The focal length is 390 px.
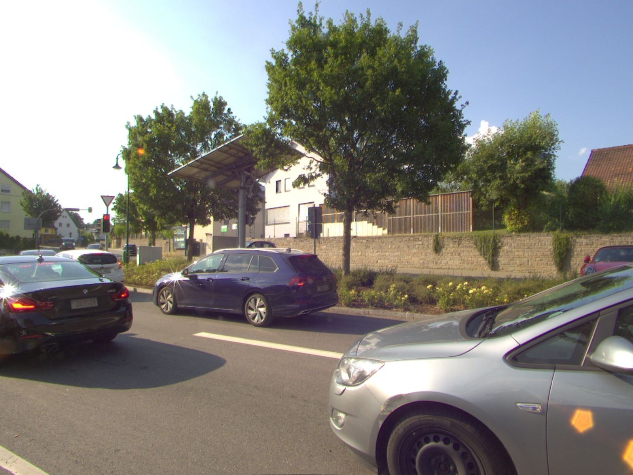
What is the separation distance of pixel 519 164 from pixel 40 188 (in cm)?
5824

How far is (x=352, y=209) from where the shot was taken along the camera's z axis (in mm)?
11853

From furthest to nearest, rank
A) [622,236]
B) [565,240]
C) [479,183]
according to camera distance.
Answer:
[479,183] → [565,240] → [622,236]

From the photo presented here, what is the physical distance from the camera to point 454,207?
25521 mm

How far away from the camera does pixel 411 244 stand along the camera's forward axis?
2513cm

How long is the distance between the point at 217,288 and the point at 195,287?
692 millimetres

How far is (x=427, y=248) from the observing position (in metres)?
24.3

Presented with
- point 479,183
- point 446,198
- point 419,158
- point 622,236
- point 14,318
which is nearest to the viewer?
point 14,318

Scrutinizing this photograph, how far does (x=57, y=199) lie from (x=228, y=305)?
5806 cm

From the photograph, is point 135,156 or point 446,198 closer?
point 135,156

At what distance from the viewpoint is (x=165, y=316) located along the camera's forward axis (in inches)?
331

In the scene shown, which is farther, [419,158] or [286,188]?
[286,188]

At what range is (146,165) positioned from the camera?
1672 cm

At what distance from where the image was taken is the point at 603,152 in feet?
126

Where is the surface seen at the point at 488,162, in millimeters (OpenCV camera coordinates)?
(8751, -3675, 20391)

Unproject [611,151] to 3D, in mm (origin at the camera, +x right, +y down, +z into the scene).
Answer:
(27443, -7672, 37814)

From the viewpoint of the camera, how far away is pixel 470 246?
22349 millimetres

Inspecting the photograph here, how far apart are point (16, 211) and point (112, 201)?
157ft

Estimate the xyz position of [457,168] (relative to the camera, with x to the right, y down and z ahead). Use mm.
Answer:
(3505, -1651, 9912)

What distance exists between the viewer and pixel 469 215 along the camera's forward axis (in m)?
24.8

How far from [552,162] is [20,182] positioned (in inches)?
2764

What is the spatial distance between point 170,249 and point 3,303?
43.9 meters

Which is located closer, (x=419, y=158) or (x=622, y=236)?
(x=419, y=158)
